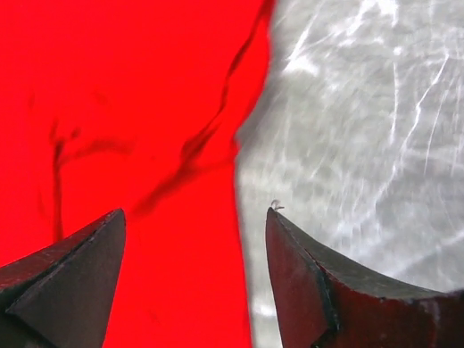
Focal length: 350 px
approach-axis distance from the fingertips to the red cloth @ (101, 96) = 5.6 inches
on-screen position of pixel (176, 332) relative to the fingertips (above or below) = below
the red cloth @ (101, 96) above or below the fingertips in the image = above
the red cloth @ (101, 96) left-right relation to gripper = left
